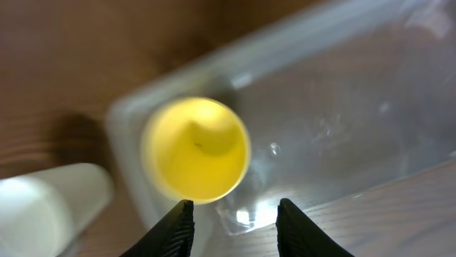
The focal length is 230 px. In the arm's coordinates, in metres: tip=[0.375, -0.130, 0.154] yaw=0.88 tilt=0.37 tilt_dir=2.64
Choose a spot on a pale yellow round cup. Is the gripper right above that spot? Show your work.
Pale yellow round cup: at (195, 147)
Where the gripper would land: (240, 146)
Offset right in the image ≈ -0.046 m
Offset up in the image ≈ 0.001 m
Image right, in the arm's axes = (cos(yaw), sin(yaw)) = (cos(0.88), sin(0.88)) = (0.637, 0.771)
Image up, in the arm's axes = (-sin(yaw), cos(yaw)) = (-0.771, 0.637)
Move = offset right × image right + offset up × image up = -0.046 × (0.637, 0.771) + 0.001 × (-0.771, 0.637) = (-0.030, -0.035) m
Target = tip + move = (0.375, -0.130) + (-0.030, -0.035) = (0.345, -0.165) m
Length of the move = √((-0.030)² + (-0.035)²) = 0.046 m
Lined up (within 0.02 m)? 0.046 ≥ 0.02, so no
